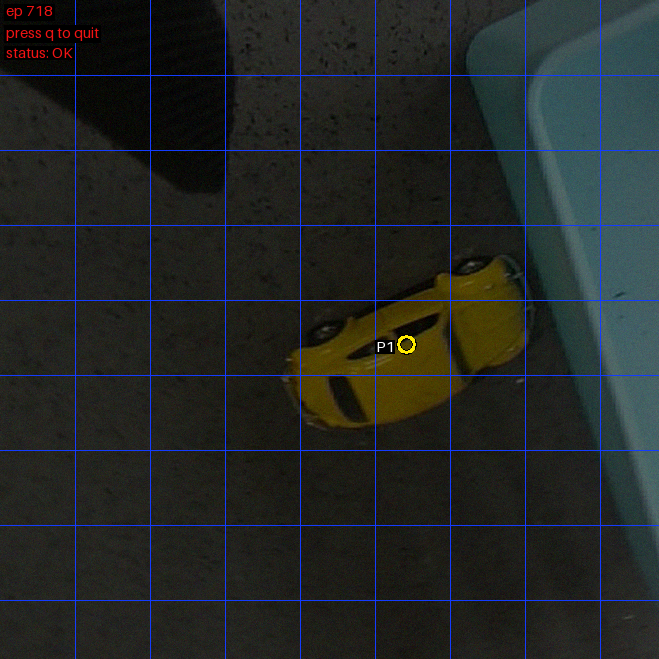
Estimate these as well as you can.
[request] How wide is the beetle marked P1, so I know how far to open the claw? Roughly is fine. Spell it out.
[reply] five centimetres
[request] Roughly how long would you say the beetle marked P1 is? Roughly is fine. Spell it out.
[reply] eleven centimetres
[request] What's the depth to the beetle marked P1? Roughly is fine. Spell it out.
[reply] thirty-three centimetres
